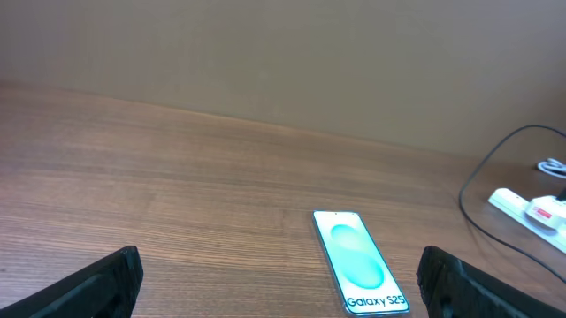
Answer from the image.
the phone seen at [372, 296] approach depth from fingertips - 0.126 m
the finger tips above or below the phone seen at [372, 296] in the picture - Above
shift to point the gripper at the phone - Right 0.090 m and down 0.178 m
